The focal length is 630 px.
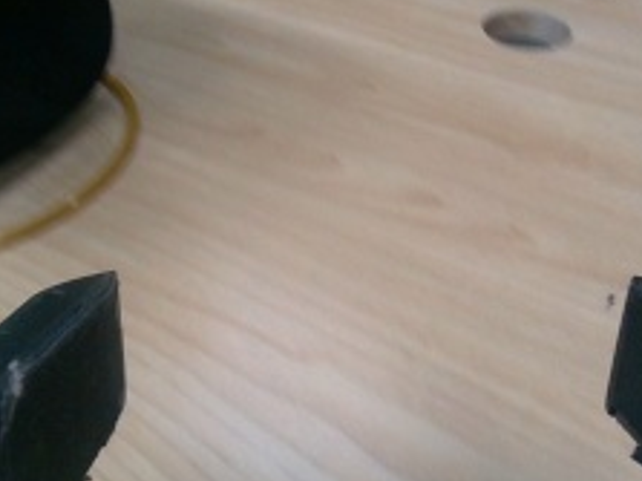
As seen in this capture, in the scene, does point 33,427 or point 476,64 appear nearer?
point 33,427

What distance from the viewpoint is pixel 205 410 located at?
0.628ft

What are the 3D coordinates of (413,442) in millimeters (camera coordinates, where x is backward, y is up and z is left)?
(-184, -60, -27)

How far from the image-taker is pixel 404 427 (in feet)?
0.614

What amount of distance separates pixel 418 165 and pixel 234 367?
0.420ft

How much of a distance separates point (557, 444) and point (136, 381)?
0.431ft

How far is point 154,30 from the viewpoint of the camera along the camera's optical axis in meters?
0.377

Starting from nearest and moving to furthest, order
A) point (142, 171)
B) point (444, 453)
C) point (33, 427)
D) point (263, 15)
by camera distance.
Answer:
point (33, 427) → point (444, 453) → point (142, 171) → point (263, 15)

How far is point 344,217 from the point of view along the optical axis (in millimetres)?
256

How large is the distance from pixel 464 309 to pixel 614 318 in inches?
2.01

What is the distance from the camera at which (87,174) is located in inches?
10.93

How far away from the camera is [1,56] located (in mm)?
252

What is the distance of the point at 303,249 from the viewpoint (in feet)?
0.794

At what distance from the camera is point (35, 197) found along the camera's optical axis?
0.872 feet

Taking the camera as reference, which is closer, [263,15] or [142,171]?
[142,171]

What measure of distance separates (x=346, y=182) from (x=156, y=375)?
0.117 m

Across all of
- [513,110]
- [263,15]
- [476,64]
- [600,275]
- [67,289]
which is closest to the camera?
[67,289]

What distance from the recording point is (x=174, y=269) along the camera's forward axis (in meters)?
0.235

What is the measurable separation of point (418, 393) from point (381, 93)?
0.574 feet

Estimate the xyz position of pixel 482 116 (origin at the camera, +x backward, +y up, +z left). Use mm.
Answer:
(-307, 59, -77)

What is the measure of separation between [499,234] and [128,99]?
194 millimetres

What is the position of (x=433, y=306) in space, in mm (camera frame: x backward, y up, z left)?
(-221, -24, -39)
